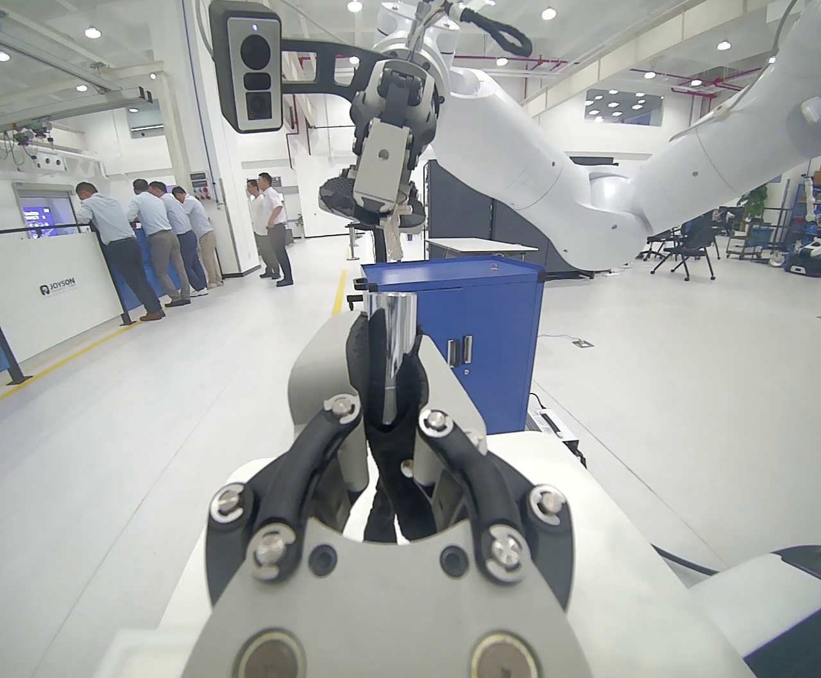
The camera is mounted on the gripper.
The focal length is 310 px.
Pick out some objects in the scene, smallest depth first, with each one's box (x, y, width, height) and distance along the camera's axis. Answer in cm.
1. blue metal cabinet: [362, 257, 182, 176], 108.8 cm
2. blue metal cabinet: [103, 229, 77, 81], 355.6 cm
3. black office chair: [650, 217, 67, 64], 396.9 cm
4. black partition panel: [427, 161, 161, 116], 409.8 cm

